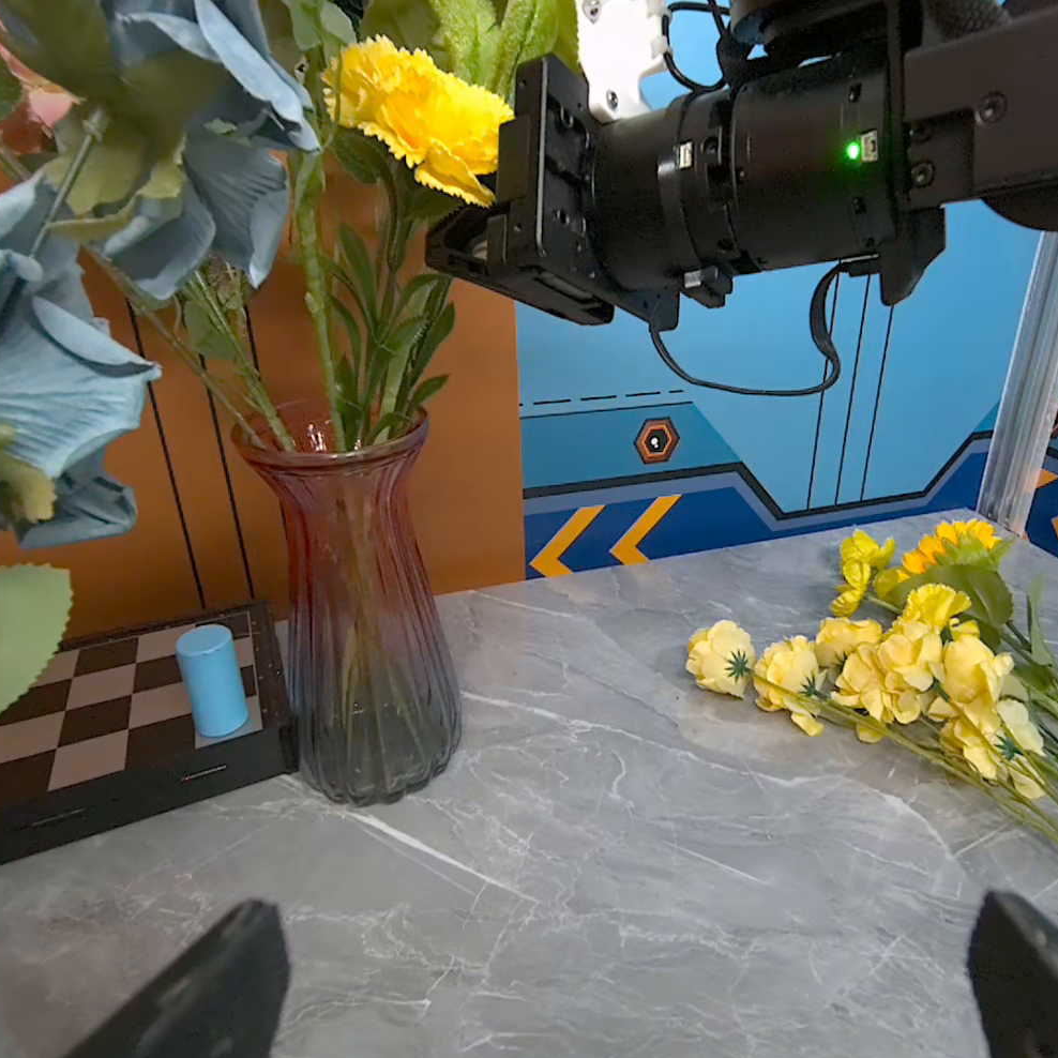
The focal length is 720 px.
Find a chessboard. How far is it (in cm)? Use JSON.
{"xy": [72, 720], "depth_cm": 44.2}
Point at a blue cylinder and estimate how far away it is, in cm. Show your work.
Pixel: (213, 680)
Edges: (199, 625), (230, 738)
Size in the image = √((230 − 199)² + (738 − 625)²) = 117 px
True size ≈ 6.7 cm
Depth = focal length × true size / size in the image = 720 × 6.7 / 117 = 41.2 cm
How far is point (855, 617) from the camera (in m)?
0.642
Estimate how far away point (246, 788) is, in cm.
44.8
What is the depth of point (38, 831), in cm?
39.9
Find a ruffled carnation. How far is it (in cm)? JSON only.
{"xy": [422, 112], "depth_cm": 24.8}
